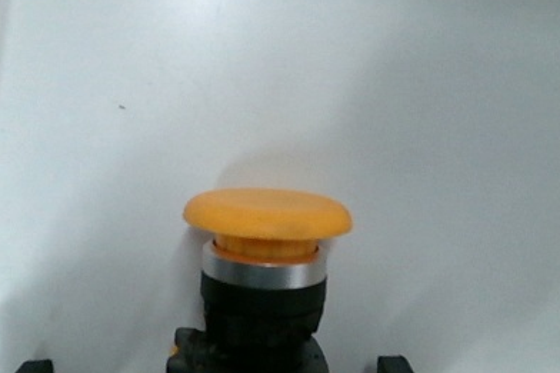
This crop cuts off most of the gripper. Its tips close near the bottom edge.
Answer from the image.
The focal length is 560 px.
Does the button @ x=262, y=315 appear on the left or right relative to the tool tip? right
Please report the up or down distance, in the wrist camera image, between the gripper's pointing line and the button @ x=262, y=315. 27 mm up
